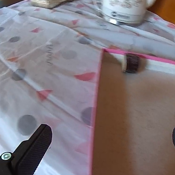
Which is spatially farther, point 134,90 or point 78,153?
point 134,90

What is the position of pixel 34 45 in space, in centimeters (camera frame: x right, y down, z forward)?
(-12.5, -9.5, 31.1)

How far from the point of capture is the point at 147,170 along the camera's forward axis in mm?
150

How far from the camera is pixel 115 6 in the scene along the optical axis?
0.379 meters

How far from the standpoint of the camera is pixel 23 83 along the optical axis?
9.14 inches

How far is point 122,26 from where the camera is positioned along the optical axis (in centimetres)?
40.7

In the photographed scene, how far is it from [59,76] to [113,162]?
0.164m

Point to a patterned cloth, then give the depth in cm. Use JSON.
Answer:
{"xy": [19, 60], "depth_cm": 27.1}

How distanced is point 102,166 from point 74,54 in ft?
0.716

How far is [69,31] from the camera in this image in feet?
1.128

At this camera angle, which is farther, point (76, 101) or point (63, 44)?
point (63, 44)

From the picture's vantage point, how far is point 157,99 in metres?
0.227

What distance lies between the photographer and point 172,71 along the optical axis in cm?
27.2

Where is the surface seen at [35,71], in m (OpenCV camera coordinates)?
(-0.096, -0.029, 0.253)

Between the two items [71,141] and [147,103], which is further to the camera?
[147,103]

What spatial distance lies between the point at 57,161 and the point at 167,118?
177mm

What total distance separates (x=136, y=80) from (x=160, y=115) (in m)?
0.079

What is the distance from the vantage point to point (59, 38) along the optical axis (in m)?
0.330
